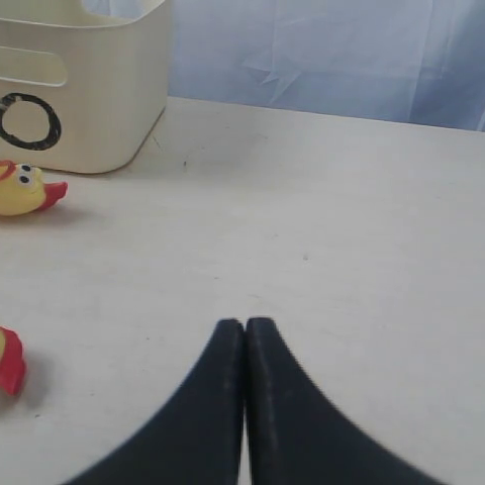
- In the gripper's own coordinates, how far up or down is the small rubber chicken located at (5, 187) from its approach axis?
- down 4.1 cm
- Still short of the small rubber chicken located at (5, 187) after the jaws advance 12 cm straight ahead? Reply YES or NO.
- YES
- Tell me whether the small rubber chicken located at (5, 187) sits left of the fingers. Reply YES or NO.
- YES
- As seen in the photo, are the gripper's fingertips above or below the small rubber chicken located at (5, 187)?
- below
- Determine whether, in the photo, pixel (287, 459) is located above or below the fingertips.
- below
